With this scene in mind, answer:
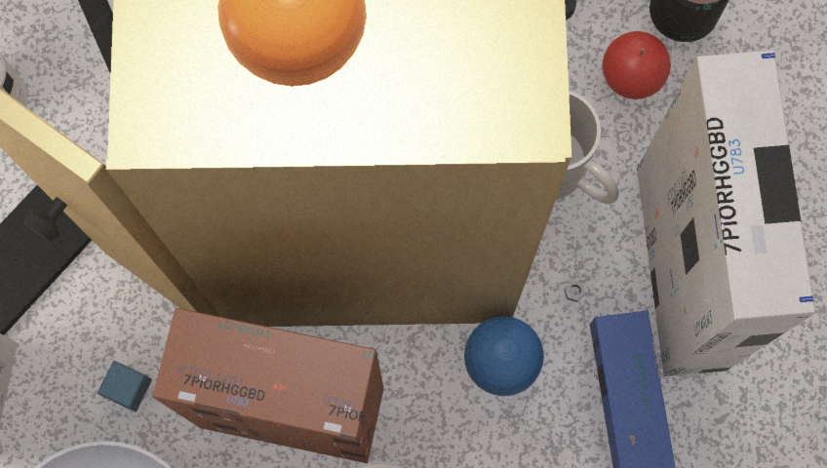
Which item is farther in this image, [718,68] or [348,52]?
[718,68]

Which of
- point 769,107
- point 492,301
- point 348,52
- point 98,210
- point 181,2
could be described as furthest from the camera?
point 492,301

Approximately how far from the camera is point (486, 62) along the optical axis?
2.433 feet

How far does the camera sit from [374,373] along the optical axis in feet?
3.307

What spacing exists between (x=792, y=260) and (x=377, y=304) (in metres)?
0.338

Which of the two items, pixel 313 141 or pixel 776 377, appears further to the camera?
pixel 776 377

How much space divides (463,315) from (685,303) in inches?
7.50

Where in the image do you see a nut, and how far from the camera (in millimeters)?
(576, 285), 1201 millimeters

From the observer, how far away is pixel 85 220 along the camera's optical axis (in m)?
1.000

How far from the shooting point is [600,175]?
1.147 meters

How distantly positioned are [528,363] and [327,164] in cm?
45.1

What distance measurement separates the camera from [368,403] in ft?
3.311

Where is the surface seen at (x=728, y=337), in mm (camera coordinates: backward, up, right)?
(-998, -75, 228)

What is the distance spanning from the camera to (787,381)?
1187 millimetres

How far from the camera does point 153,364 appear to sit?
46.98 inches

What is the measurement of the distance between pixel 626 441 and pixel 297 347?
1.040ft

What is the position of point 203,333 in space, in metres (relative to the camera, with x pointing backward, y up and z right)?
(-0.979, -0.071, -0.149)

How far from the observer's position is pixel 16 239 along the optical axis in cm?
121.2
